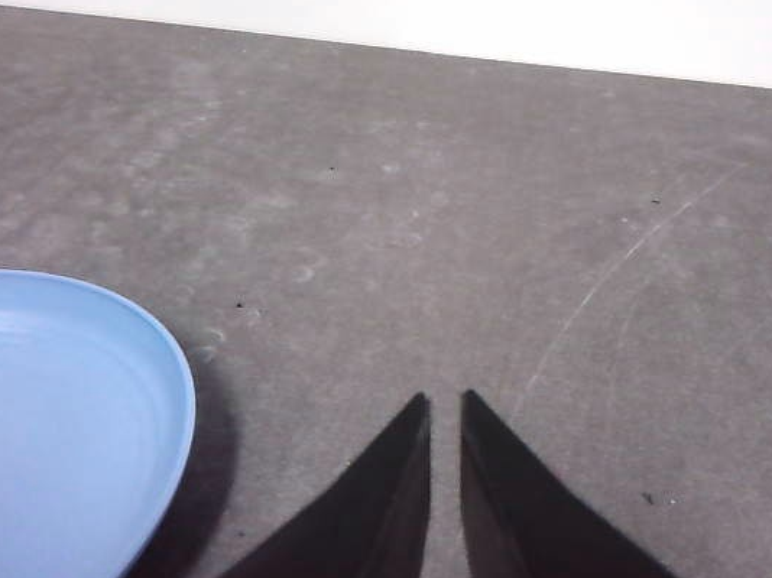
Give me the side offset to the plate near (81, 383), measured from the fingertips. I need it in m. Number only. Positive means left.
0.149
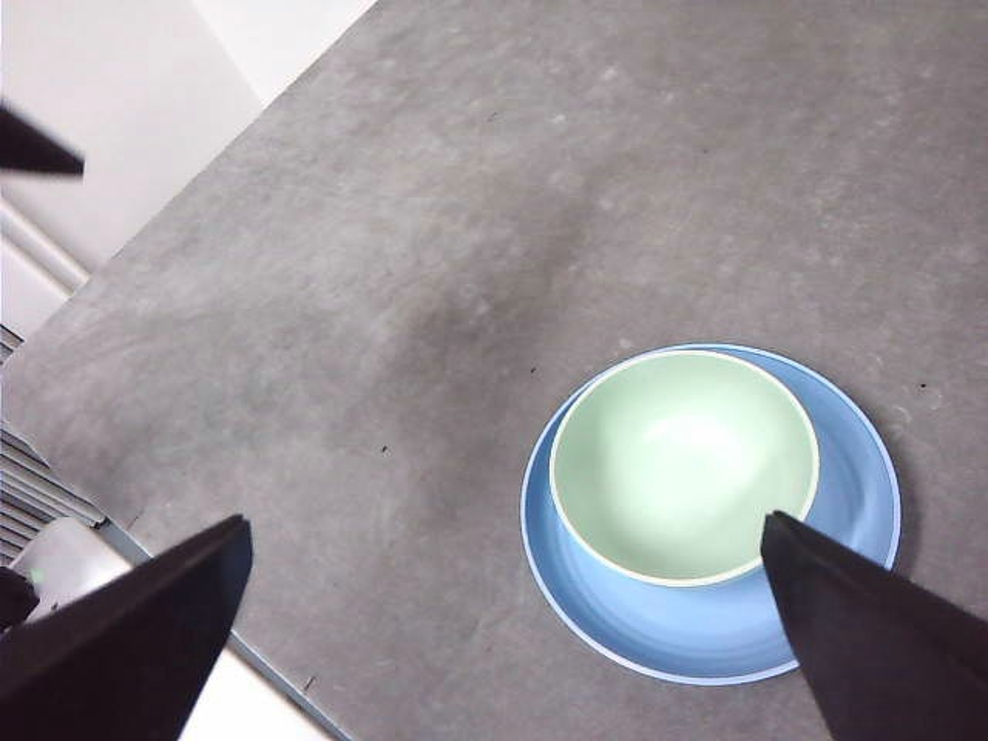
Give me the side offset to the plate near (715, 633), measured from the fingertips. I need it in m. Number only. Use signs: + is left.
-0.107
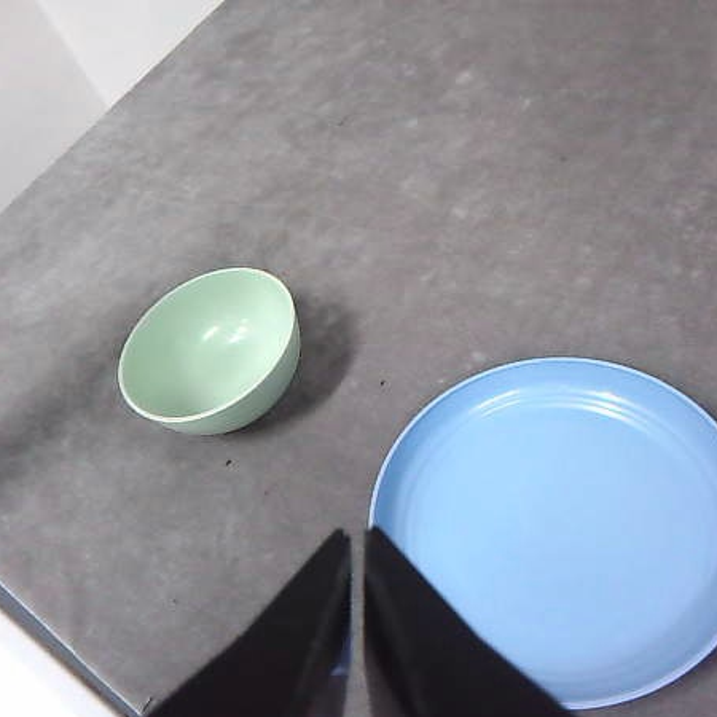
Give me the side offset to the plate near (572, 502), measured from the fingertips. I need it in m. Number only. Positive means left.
-0.123
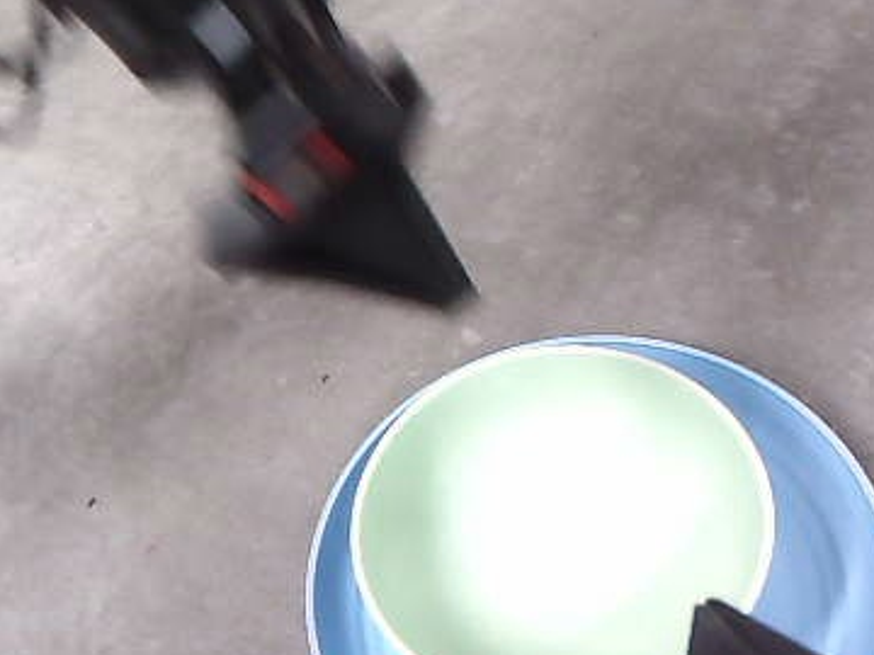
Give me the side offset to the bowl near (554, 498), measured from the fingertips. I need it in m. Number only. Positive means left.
-0.103
